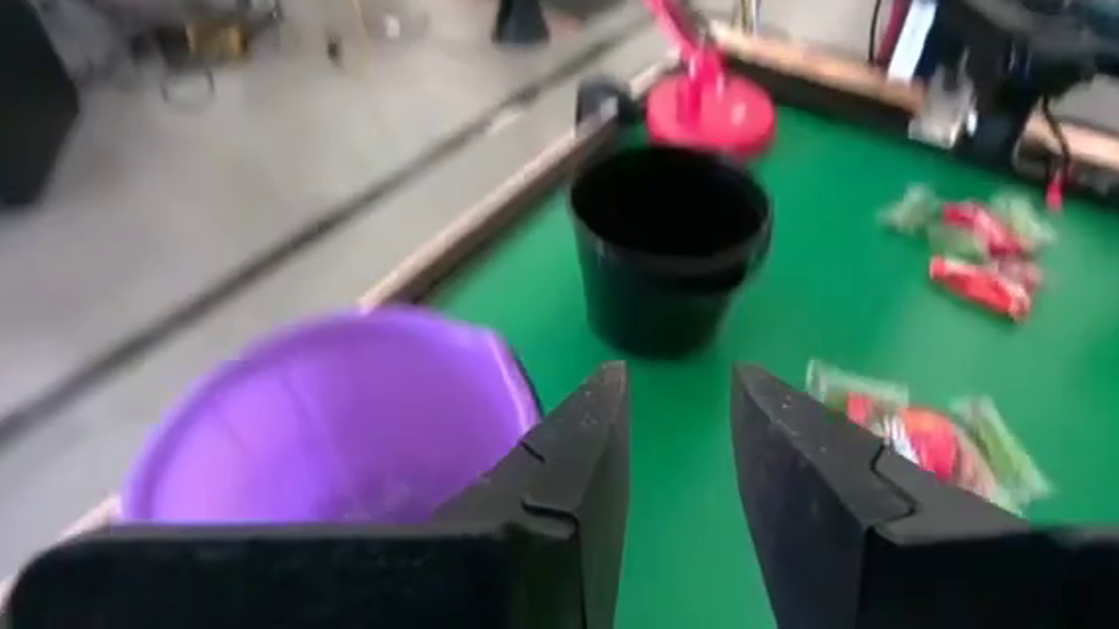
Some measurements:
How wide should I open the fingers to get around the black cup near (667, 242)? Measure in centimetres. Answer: About 12.7 centimetres.
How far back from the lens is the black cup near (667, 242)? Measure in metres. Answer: About 0.544 metres.
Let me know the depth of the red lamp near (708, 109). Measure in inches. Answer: About 27.8 inches.
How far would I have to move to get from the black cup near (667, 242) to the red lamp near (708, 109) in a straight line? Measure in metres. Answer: About 0.231 metres.
